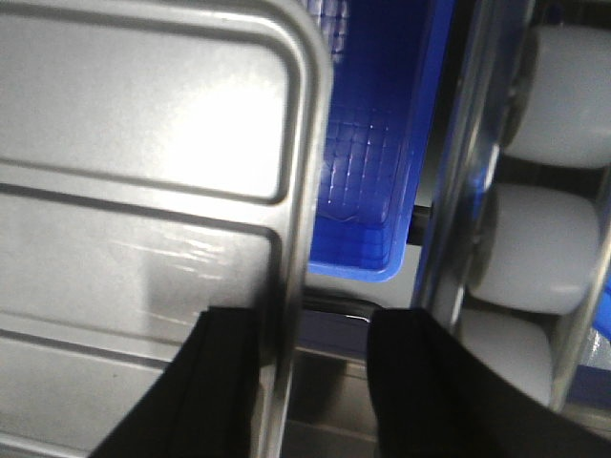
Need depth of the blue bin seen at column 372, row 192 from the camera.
Its depth is about 625 millimeters.
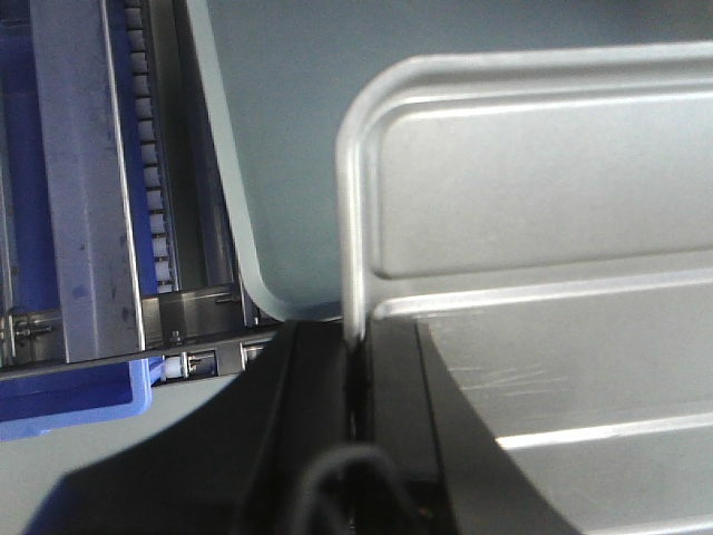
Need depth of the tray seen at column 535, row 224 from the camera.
Its depth is about 132 millimeters.
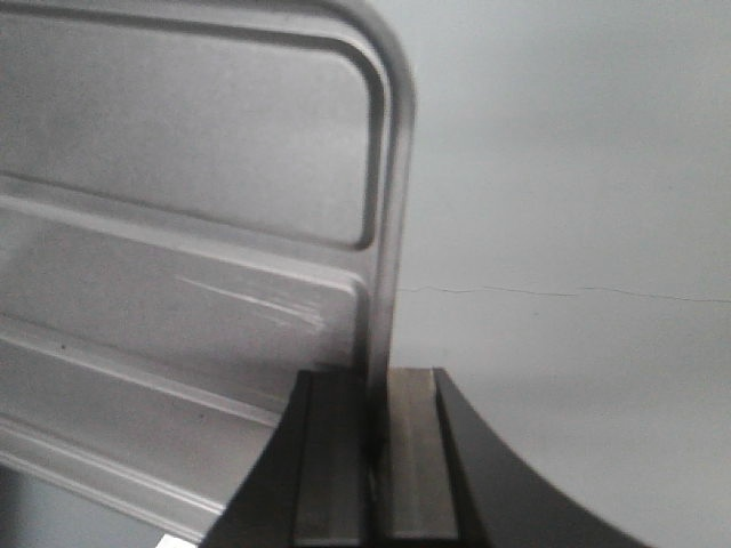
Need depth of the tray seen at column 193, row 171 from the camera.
Its depth is about 108 millimeters.
